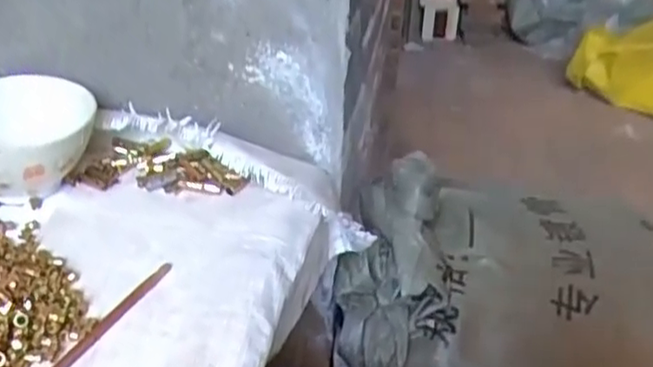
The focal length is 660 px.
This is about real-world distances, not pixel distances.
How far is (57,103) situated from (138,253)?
0.595 ft

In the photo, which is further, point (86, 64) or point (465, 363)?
point (465, 363)

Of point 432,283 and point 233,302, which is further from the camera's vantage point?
point 432,283

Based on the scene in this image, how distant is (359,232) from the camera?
579 mm

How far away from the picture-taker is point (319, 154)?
0.647m

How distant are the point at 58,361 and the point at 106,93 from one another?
0.303 meters

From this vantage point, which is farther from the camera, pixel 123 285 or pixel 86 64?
pixel 86 64

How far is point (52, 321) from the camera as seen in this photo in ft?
1.475

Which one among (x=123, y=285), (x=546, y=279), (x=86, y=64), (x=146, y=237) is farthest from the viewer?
(x=546, y=279)

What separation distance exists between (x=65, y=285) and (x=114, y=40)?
9.57 inches

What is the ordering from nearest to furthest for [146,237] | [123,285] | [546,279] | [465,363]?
[123,285]
[146,237]
[465,363]
[546,279]

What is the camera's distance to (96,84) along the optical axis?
25.19 inches

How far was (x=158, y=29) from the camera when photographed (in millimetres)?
588

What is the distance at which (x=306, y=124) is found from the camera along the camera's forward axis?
0.632 metres

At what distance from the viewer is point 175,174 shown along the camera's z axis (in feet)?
1.980

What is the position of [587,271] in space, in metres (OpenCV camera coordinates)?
(0.321, 0.110, 0.839)

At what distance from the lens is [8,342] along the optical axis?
0.428 metres

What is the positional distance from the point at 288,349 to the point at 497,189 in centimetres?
42.4

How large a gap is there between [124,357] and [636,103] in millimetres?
2678

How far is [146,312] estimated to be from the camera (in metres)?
0.467

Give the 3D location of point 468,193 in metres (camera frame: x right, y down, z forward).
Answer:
(0.198, 0.015, 0.943)

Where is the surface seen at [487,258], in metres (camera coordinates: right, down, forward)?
(0.199, 0.094, 0.835)

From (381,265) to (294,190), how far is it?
25.7 cm
